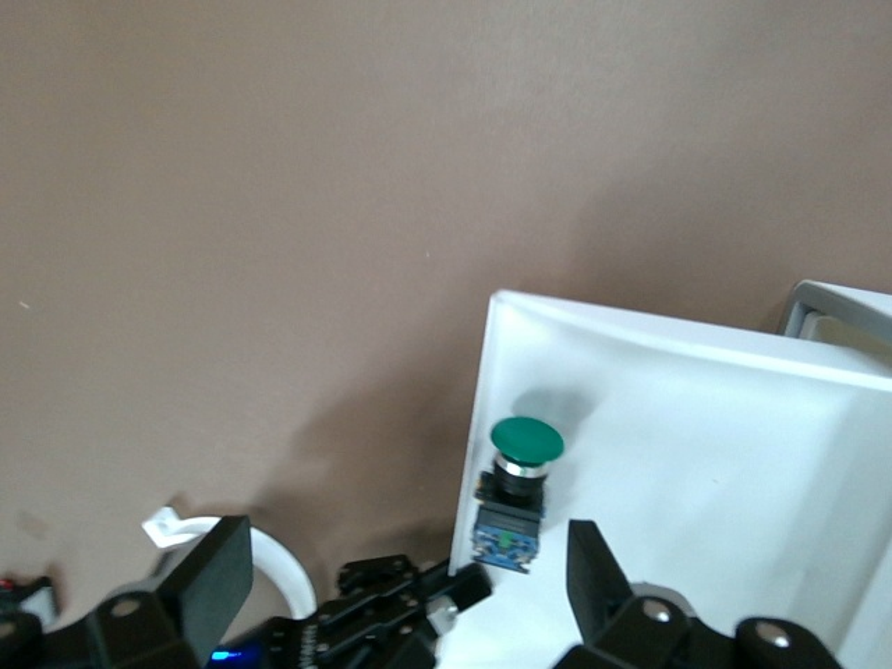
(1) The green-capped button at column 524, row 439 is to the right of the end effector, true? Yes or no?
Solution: yes
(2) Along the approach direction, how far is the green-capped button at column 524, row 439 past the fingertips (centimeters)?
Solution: 11.6 centimeters along the approach axis.
